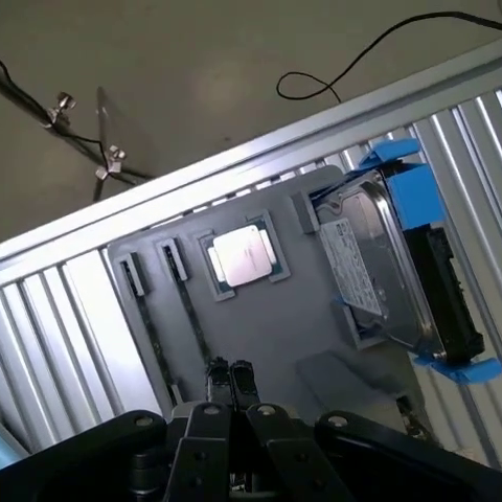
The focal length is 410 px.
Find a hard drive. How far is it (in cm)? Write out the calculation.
Location: (396, 279)
Edges: (360, 175), (424, 355)
Apparent size = sqrt((424 - 360)^2 + (355 - 175)^2) = 191 px
True size ≈ 9.7 cm
Distance from the camera = focal length * true size / apparent size = 410 * 9.7 / 191 = 20.8 cm
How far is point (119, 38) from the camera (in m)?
1.184
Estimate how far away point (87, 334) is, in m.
0.353
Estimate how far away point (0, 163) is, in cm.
119.1
